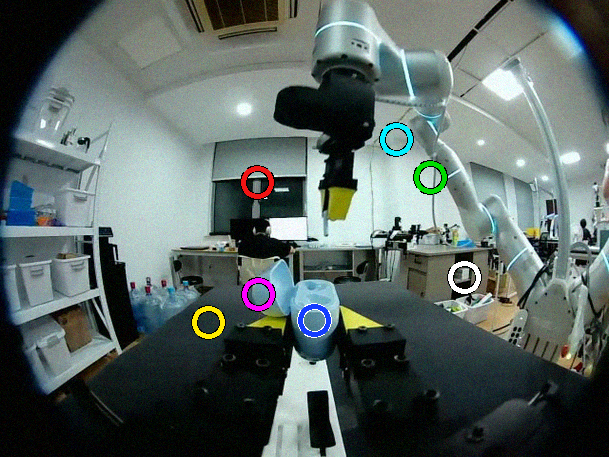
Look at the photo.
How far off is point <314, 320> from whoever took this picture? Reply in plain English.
In this image, the depth of point <314, 320> is roughly 10 cm.
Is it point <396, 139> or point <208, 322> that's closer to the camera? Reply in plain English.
Checking point <396, 139> against point <208, 322>, the one with less depth is point <208, 322>.
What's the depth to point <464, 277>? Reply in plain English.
Looking through the camera, point <464, 277> is about 166 cm away.
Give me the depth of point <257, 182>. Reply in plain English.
The estimated depth of point <257, 182> from the camera is 308 cm.
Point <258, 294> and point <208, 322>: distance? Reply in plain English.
Between point <258, 294> and point <208, 322>, the distance is 39 cm.
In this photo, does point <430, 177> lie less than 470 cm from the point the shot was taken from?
Yes
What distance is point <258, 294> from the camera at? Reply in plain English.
The range from the camera to point <258, 294> is 10 cm.
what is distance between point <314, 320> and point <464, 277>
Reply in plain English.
Straight-line distance, point <314, 320> to point <464, 277>: 228 cm.
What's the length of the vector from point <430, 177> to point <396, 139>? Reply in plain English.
The actual distance between point <430, 177> and point <396, 139> is close to 87 cm.
